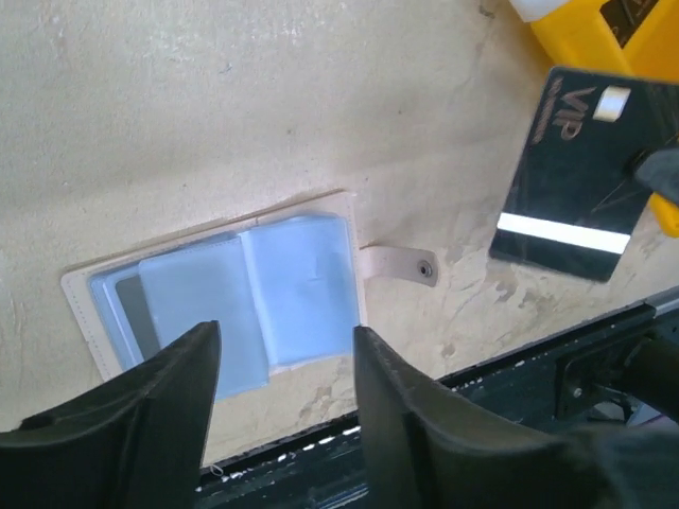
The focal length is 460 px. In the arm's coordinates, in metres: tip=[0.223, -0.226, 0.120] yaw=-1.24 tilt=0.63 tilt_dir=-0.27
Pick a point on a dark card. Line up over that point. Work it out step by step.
Dark card: at (610, 117)
Spot straight below the gripper: (216, 243)
Error right in the picture ≈ 0.131 m
Error up in the picture ≈ 0.068 m
Picture right, in the arm's axes = (cos(yaw), sin(yaw)) = (cos(-1.24), sin(-1.24)) = (0.325, -0.946)
Picture up, in the arm's axes = (-sin(yaw), cos(yaw)) = (0.946, 0.325)
Move = error right × picture right + error up × picture up = 0.131 × (0.325, -0.946) + 0.068 × (0.946, 0.325) = (0.107, -0.102) m
New position = tip + move = (0.223, -0.226) + (0.107, -0.102) = (0.330, -0.328) m
Length of the move = √(0.107² + (-0.102)²) = 0.148 m
Lined up before the move (within 0.02 m)? 0.148 ≥ 0.02, so no
